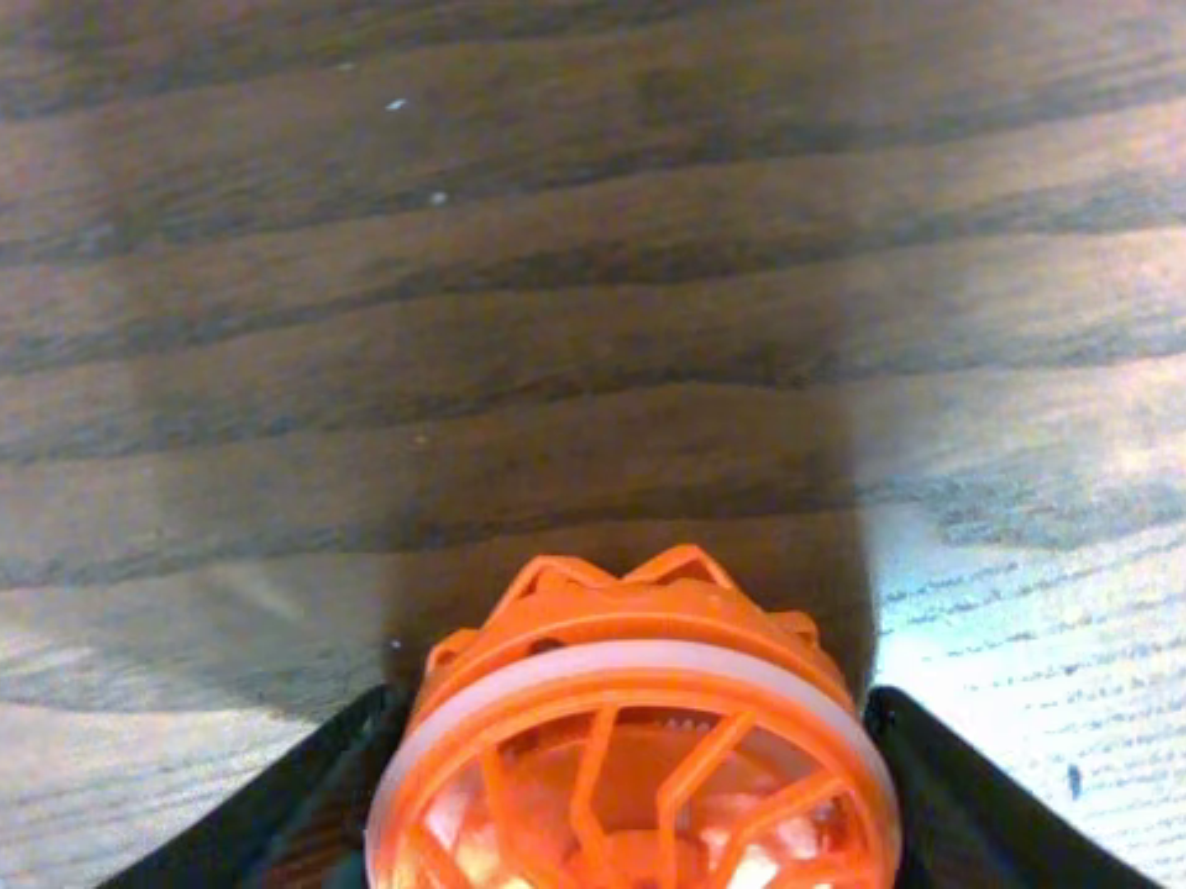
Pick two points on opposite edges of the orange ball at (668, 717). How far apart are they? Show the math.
Physical size ≈ 4.1 cm
Endpoints: (413, 717), (858, 717)
Size in pixels = 858 - 413 = 445 px
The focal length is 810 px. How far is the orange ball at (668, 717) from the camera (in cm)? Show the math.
Depth = focal length * physical size / size in pixels = 810 * 4.1 / 445 = 7.5 cm
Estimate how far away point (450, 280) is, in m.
0.079
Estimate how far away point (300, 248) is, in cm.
7.7
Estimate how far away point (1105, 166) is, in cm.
7.7
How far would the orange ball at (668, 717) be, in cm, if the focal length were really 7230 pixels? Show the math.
Depth = focal length * physical size / size in pixels = 7230 * 4.1 / 445 = 66.6 cm
